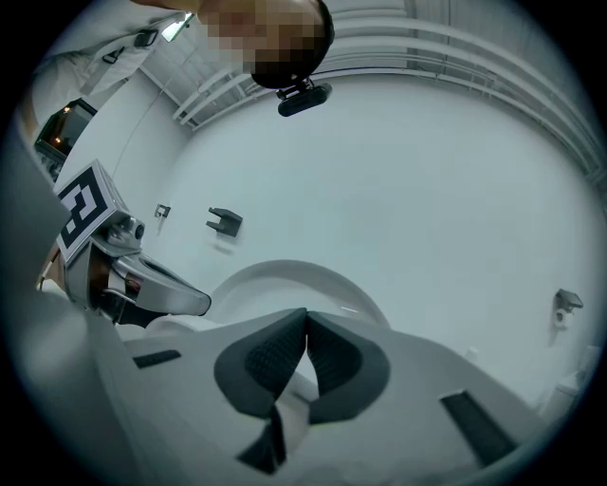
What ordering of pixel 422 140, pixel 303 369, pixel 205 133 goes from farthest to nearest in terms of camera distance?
pixel 205 133, pixel 422 140, pixel 303 369

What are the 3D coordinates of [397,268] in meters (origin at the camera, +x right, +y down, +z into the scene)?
(0.281, 0.088, 0.385)

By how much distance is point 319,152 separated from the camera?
25.21 inches

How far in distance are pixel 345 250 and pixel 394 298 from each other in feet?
0.694

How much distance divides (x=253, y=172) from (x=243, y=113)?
119.3 cm

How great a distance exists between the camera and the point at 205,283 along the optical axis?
2.048 ft

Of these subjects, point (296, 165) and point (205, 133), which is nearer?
point (296, 165)

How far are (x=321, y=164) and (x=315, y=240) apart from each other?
0.364m

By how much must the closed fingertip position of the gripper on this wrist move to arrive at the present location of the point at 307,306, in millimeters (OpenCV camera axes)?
(11, 54, 110)

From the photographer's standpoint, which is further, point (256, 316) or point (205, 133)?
point (205, 133)

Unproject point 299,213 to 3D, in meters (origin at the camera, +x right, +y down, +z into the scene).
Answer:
(-0.025, -0.105, 0.564)

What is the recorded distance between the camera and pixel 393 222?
17.02 inches

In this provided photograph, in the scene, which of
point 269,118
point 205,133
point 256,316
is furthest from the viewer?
point 205,133

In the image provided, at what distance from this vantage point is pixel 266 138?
2.777 feet

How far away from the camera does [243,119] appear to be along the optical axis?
114.6cm

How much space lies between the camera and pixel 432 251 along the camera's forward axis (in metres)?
0.361

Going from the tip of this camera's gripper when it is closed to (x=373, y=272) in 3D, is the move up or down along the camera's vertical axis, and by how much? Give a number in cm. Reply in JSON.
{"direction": "down", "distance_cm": 5.0}

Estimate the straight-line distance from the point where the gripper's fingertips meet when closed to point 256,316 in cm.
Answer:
16.2

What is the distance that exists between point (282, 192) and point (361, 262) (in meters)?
0.452

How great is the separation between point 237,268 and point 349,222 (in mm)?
496

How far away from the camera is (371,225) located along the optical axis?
455mm

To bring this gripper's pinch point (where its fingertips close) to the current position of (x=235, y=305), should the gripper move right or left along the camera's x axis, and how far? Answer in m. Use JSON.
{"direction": "left", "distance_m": 0.122}

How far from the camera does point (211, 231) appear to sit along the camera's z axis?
71.9 centimetres

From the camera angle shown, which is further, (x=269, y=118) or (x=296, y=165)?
(x=269, y=118)

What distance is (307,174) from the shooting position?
0.616 meters

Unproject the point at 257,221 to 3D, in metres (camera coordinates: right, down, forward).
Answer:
(-0.217, -0.080, 0.623)

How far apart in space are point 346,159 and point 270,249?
507 millimetres
